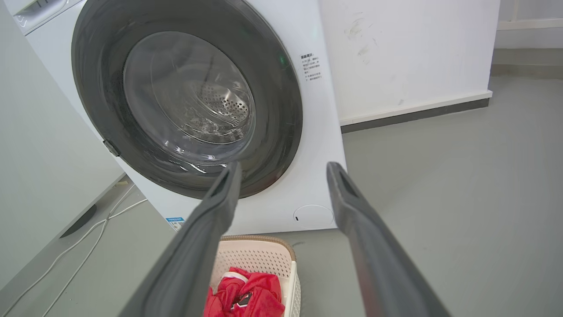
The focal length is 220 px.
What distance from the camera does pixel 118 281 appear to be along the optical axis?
2.489 feet

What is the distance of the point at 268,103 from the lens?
41.2cm

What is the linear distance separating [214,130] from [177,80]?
5.52 inches

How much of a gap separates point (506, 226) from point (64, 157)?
173.9 cm

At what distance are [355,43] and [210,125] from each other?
700 millimetres

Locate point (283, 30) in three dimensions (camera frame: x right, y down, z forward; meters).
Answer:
(0.008, -0.209, 0.359)

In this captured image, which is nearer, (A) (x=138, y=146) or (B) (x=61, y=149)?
(A) (x=138, y=146)

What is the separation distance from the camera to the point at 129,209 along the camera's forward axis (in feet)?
3.700

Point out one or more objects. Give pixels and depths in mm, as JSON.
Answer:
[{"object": "cream plastic basket", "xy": [251, 255], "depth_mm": 587}, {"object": "white washing machine", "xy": [321, 145], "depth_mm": 478}]

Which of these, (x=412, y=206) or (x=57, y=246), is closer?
(x=412, y=206)

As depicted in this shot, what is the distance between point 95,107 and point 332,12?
0.841 metres

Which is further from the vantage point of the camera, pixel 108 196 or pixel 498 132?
pixel 108 196

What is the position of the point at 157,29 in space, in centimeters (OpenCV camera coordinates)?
(-21.5, -22.6, 37.9)

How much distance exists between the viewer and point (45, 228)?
933 mm

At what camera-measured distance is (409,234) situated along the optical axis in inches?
23.37

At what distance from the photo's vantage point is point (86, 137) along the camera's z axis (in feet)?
3.818

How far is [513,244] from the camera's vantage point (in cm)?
48.8

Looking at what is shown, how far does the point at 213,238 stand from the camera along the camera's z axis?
0.257 ft
